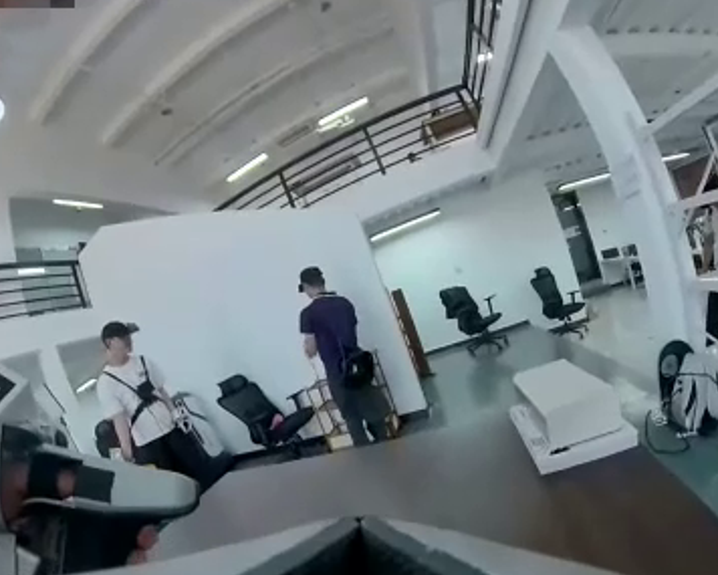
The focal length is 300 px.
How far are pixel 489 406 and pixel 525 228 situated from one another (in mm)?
3582

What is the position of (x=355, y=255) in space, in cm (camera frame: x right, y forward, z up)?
(-2.8, 288.1, 30.2)

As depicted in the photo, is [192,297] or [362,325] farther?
[192,297]

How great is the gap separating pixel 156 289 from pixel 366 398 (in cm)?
289.4

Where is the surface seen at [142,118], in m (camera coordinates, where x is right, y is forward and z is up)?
(-3.957, 4.940, 3.408)

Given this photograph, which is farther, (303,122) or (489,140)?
(303,122)

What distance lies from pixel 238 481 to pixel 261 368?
2.263 meters

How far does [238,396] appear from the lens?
2.788m

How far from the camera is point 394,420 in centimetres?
249.4

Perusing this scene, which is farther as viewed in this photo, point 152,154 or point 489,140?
point 152,154

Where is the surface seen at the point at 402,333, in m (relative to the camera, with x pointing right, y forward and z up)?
(0.404, 2.784, -0.420)

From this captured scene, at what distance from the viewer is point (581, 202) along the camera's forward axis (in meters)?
5.383

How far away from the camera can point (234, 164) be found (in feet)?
24.438

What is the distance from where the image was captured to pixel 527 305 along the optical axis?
4.811 meters

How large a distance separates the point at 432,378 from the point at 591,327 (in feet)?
8.088

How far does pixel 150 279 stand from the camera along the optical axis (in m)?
3.359

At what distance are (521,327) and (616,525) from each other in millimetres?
5237

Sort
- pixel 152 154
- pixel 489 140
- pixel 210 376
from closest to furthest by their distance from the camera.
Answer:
pixel 210 376 < pixel 489 140 < pixel 152 154

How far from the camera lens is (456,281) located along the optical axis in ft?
16.841

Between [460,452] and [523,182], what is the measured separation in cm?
549.5

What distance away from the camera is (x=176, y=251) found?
3264 millimetres

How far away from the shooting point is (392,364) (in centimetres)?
275.4

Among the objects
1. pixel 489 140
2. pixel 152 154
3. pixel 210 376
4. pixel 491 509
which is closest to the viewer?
pixel 491 509
